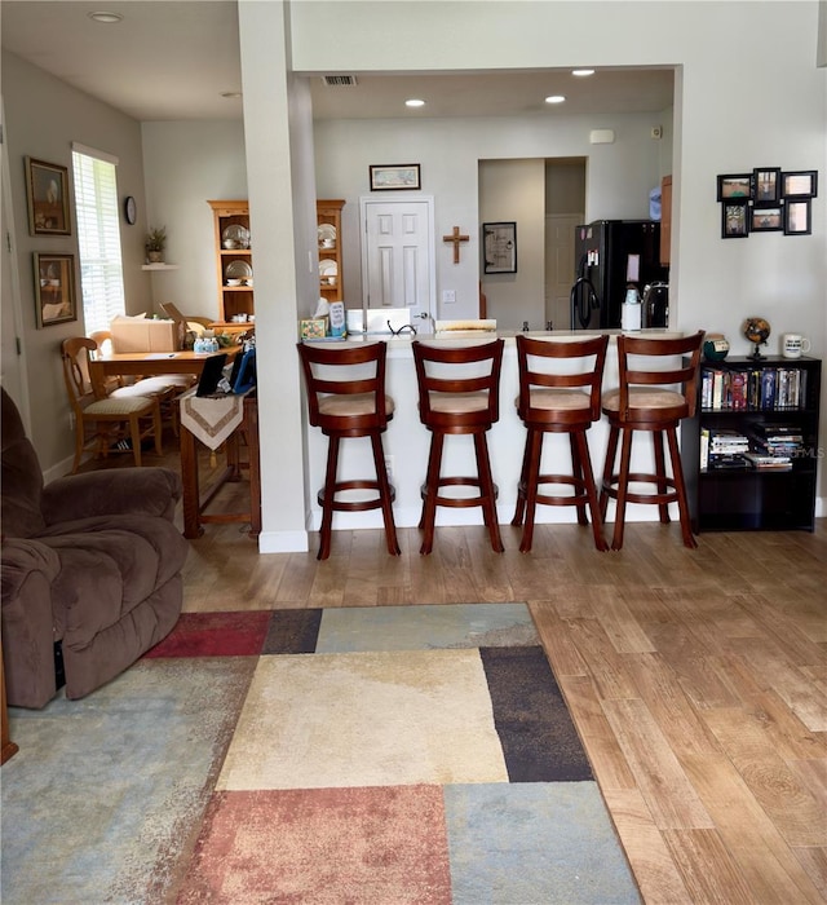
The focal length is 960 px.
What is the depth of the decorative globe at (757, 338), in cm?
482.0
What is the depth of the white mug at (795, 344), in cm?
481.1
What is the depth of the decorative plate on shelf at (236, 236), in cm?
869.5
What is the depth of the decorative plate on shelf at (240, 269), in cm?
873.4
